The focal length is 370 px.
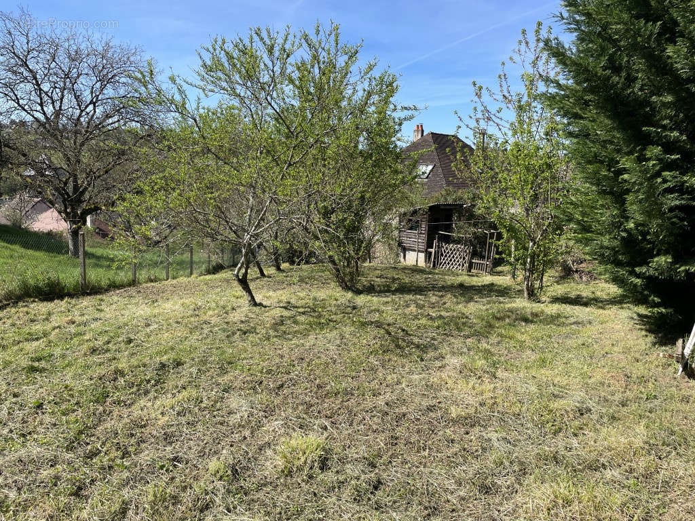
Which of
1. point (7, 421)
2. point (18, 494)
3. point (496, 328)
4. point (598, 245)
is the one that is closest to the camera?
point (18, 494)

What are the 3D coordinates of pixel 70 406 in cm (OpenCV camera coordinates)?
(-259, 136, 346)

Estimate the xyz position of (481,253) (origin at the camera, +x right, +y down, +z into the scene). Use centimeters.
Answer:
(511, -27, 1414)

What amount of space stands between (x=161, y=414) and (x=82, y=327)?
323cm

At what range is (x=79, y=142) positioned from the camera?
42.8 feet

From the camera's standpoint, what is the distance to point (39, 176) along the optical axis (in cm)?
1384

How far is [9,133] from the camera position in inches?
531

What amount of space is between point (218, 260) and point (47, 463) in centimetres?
920

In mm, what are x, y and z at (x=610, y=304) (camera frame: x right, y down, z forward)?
(5371, 894, 7582)

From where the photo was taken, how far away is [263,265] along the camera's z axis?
11.7 m

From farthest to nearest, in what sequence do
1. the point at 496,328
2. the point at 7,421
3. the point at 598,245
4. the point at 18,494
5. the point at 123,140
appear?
the point at 123,140
the point at 496,328
the point at 598,245
the point at 7,421
the point at 18,494

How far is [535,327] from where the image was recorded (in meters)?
6.23

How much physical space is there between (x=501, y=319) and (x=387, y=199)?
4.52 metres

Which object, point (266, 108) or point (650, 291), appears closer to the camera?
point (650, 291)

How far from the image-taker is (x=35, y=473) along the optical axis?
8.72 feet

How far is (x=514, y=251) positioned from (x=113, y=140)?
1497 cm

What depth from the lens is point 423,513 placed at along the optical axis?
2.39 meters

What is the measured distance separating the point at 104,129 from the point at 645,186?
1690cm

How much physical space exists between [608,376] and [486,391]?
1.58m

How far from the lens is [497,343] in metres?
5.45

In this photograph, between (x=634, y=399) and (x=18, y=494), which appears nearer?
(x=18, y=494)

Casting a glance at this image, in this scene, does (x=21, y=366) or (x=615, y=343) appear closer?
(x=21, y=366)

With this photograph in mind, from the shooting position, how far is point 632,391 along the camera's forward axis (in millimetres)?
3916
